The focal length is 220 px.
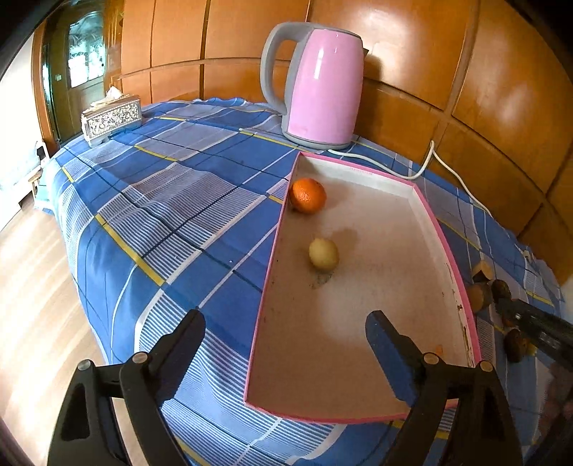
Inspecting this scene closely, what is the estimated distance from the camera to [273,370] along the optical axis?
0.13 m

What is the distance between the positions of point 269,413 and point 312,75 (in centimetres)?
42.1

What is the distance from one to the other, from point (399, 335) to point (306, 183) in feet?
0.58

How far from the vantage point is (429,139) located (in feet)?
1.31

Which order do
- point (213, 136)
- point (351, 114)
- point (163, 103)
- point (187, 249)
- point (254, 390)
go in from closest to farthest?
1. point (254, 390)
2. point (187, 249)
3. point (351, 114)
4. point (213, 136)
5. point (163, 103)

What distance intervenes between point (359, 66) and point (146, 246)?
0.42 meters

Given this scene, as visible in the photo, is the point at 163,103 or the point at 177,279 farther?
the point at 163,103

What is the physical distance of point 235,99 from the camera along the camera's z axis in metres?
0.58

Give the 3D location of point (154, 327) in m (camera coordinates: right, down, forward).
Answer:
(-0.103, 0.061, 0.145)

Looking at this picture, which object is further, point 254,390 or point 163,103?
point 163,103

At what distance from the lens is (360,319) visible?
6.43 inches

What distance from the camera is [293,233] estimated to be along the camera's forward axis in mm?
216

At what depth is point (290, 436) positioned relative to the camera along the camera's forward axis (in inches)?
4.42

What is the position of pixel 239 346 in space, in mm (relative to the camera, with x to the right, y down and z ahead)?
(-32, 69, 143)

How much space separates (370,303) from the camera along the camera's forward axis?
0.17 meters

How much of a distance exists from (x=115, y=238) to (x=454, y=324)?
358 mm

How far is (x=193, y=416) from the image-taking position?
0.388 feet

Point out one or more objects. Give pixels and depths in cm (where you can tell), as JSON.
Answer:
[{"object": "pink-rimmed tray", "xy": [428, 219], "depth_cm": 24.1}, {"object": "tissue box", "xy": [111, 118]}, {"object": "pink kettle", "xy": [321, 84], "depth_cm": 28.8}, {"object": "pale yellow fruit", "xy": [323, 253], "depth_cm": 17.5}]
